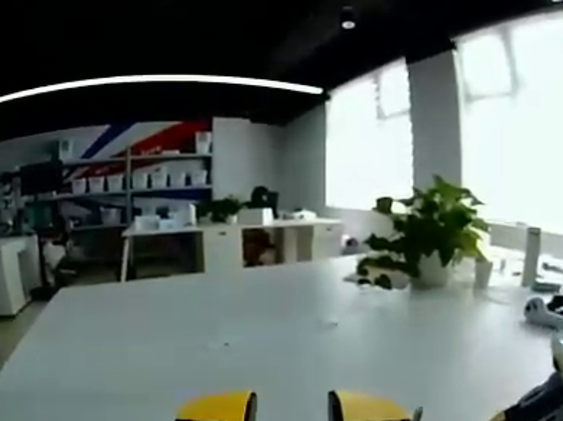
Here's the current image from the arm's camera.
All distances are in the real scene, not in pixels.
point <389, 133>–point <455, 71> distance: 121.9 centimetres
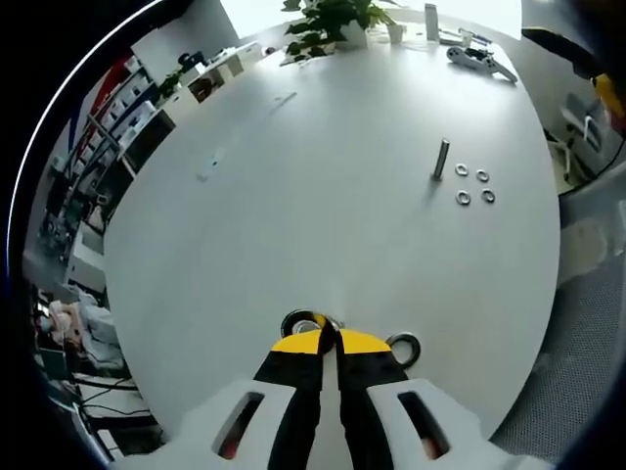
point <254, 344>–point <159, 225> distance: 33.3 centimetres
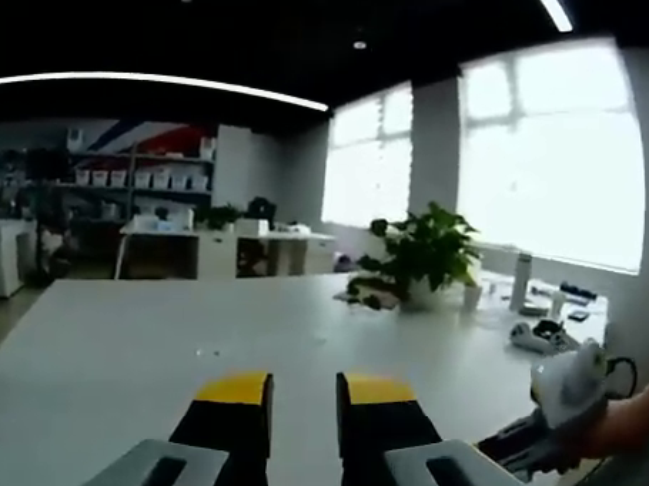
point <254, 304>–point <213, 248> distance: 212.0 centimetres
